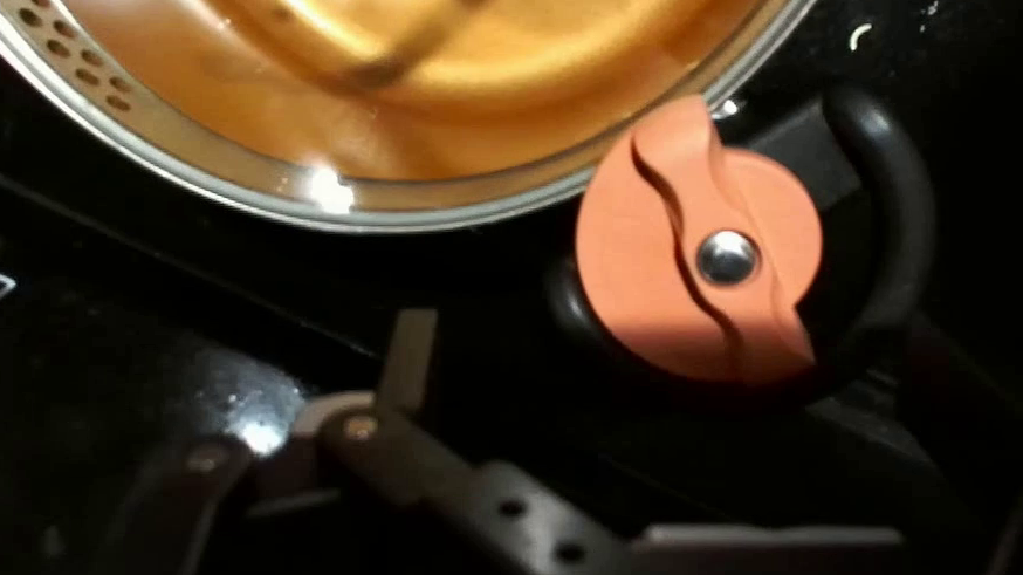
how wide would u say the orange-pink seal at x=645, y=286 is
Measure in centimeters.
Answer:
Approximately 6.0 cm.
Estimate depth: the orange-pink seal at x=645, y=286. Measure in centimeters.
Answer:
Approximately 18.4 cm.
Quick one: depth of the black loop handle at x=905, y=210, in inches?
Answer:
Approximately 6.9 in.
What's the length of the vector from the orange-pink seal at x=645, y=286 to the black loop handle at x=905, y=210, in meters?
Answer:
Approximately 0.054 m.
